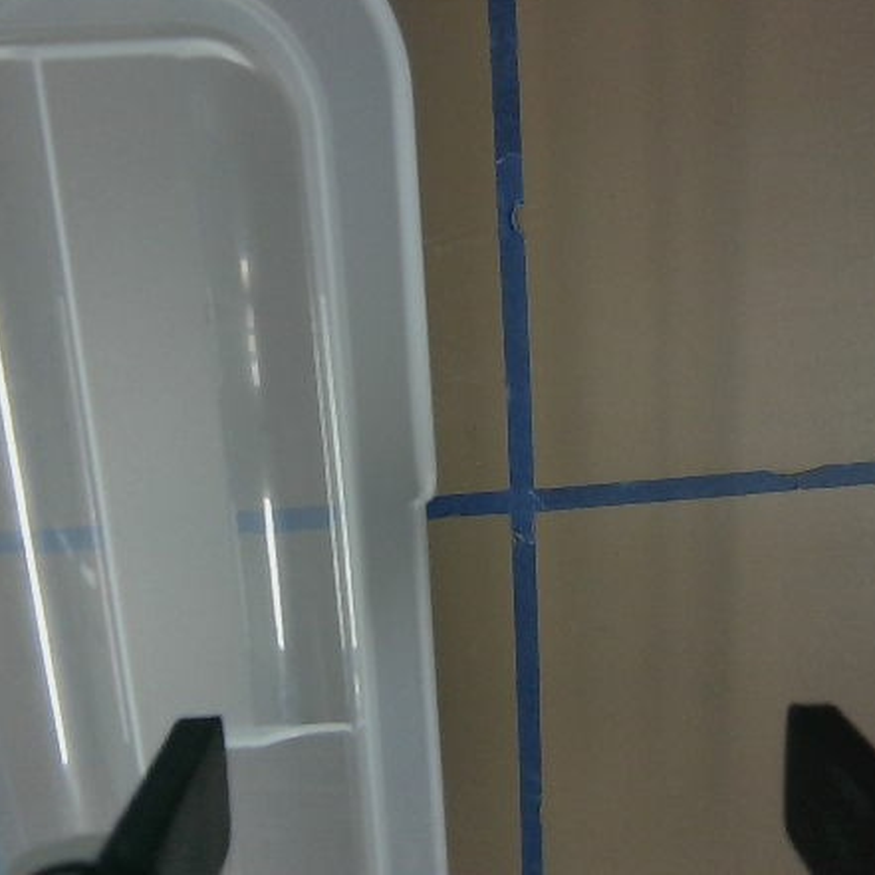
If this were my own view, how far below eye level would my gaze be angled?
73 degrees
